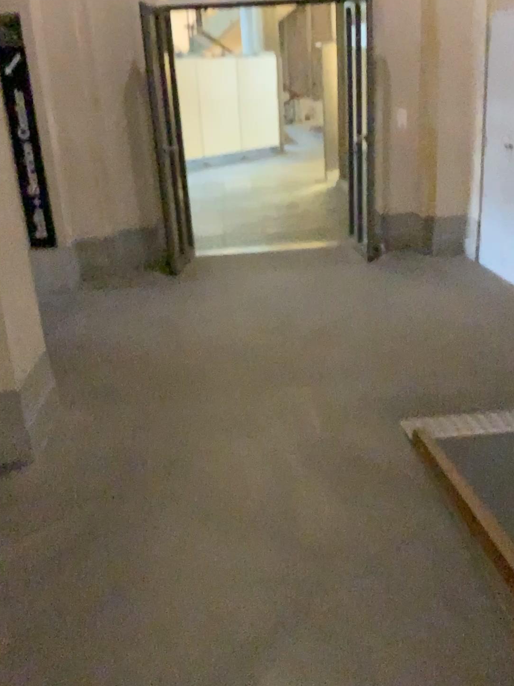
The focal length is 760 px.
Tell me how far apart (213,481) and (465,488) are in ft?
3.48

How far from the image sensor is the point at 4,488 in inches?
129

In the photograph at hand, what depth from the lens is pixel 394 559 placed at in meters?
2.58

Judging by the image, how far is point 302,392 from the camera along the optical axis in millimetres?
4062

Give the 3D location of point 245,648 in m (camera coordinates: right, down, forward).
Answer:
(-0.03, 0.90, 2.22)

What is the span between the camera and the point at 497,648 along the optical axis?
215cm

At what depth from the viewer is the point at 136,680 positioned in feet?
6.98

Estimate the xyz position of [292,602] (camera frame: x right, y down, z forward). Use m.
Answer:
(0.11, 0.83, 2.40)

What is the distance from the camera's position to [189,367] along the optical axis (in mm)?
4525

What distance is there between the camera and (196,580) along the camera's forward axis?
8.35 ft

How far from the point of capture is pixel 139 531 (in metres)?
2.87

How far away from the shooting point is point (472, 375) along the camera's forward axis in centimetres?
410

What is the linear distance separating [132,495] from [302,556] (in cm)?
84

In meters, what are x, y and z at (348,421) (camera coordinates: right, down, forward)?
(0.45, 0.38, 3.69)

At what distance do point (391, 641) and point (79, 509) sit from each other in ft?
4.62
